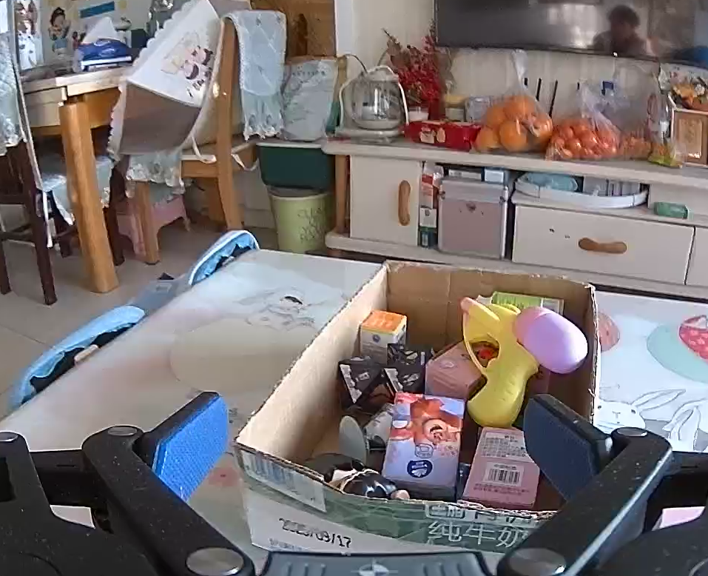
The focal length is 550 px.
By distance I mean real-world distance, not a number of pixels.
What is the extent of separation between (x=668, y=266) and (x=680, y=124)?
0.447m

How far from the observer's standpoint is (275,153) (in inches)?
71.12

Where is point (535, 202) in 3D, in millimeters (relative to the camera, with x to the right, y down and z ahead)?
(518, -246, 1490)

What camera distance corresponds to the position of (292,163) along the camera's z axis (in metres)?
1.803

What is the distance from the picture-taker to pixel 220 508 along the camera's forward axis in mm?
367

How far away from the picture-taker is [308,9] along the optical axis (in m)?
1.766

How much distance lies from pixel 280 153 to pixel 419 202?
0.511 meters

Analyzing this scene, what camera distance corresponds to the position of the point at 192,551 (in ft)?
0.213

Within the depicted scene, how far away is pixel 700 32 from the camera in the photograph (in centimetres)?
121.9

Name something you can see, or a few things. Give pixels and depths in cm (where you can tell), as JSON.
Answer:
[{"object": "orange-topped box", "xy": [382, 333], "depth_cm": 46.2}, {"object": "TV cabinet", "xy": [603, 237], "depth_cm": 143.9}, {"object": "cartoon-printed carton", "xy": [425, 444], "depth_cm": 35.1}, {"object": "purple tank", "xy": [507, 363]}, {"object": "cardboard box", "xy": [307, 377]}]

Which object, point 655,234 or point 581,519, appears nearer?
point 581,519

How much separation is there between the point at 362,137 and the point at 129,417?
4.528ft

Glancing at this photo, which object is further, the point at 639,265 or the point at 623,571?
the point at 639,265

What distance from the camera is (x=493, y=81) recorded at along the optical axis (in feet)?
5.359

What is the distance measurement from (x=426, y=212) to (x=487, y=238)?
0.207m

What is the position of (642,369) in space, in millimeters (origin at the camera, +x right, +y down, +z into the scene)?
(291, 82, 493)

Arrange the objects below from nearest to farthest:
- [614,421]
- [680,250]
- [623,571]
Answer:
1. [623,571]
2. [614,421]
3. [680,250]

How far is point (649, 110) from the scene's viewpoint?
1443 millimetres
